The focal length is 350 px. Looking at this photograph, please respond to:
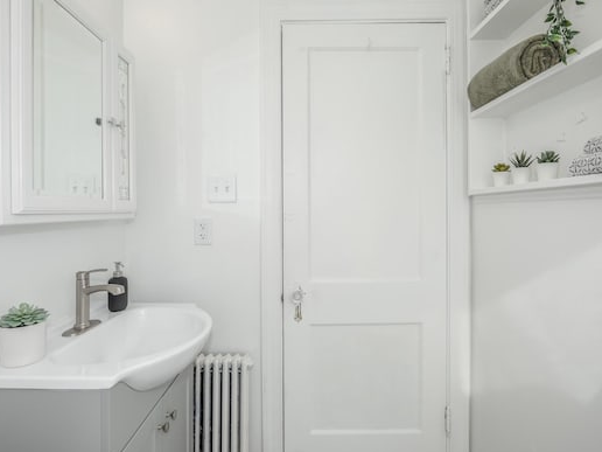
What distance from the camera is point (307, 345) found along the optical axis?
1.61 metres

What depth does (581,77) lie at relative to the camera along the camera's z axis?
1081mm

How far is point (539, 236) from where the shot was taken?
122cm

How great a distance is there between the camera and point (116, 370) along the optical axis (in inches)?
32.2

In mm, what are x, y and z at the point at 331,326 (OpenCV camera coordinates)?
(137, 454, 1617)

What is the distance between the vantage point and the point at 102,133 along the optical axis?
3.93 ft

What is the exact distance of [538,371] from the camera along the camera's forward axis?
1.25 metres

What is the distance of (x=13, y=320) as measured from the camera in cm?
84

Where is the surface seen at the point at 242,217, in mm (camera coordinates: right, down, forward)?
(-269, -38, 1591)

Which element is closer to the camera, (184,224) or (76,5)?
(76,5)

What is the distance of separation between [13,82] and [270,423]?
61.4 inches

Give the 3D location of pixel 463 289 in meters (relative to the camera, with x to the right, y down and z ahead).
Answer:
(0.73, 0.28, 1.63)

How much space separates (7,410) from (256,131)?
125 centimetres

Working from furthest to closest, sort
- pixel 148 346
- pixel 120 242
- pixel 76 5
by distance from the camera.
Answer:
pixel 120 242 → pixel 148 346 → pixel 76 5

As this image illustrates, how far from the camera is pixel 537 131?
1.32 metres

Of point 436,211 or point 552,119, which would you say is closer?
point 552,119

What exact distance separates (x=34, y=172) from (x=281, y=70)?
1069 mm

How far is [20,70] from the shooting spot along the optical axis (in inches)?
32.2

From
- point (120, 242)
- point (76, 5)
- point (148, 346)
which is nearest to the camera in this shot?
point (76, 5)

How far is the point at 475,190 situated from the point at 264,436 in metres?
1.41

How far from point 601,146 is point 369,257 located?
2.89ft

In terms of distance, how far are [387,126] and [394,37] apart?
1.28 feet
